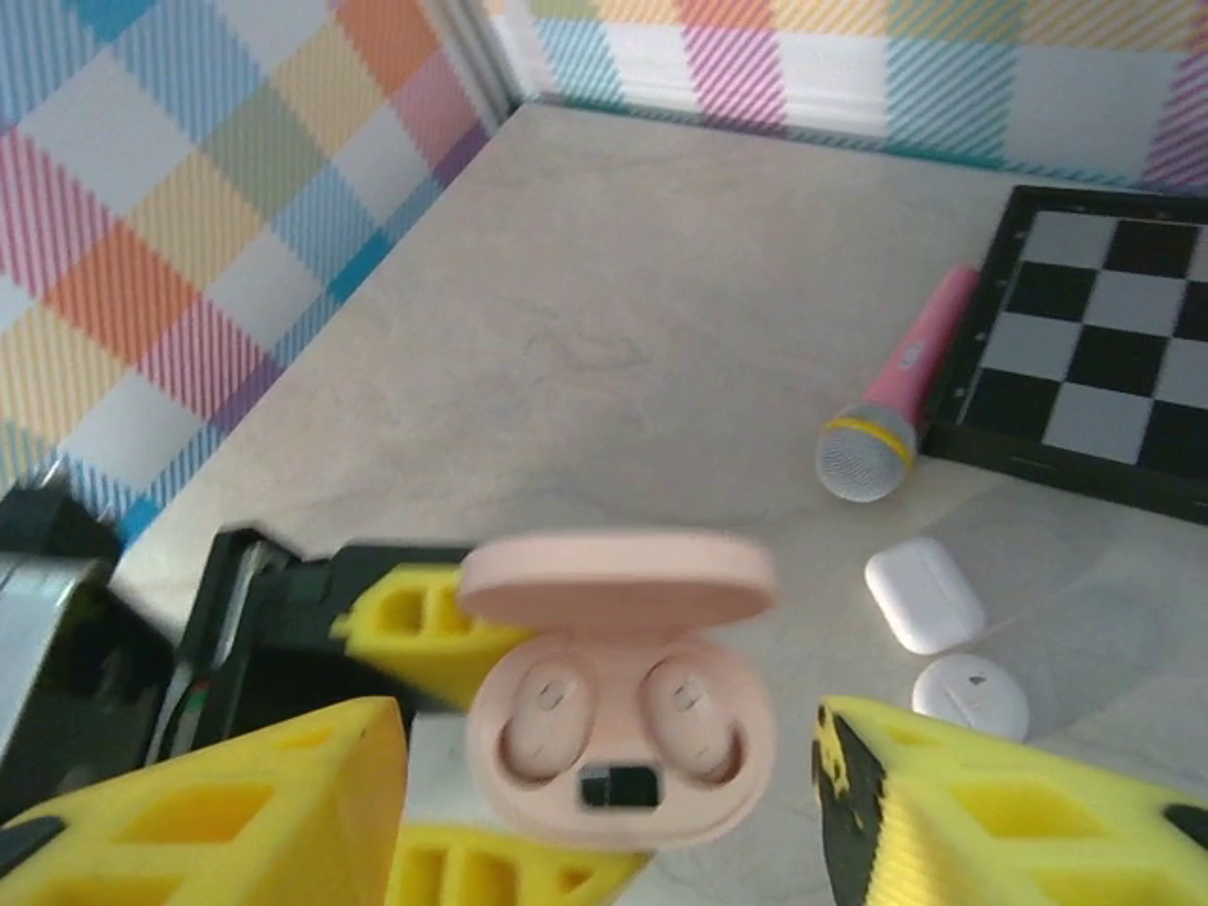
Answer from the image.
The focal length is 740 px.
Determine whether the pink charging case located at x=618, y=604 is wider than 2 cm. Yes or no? yes
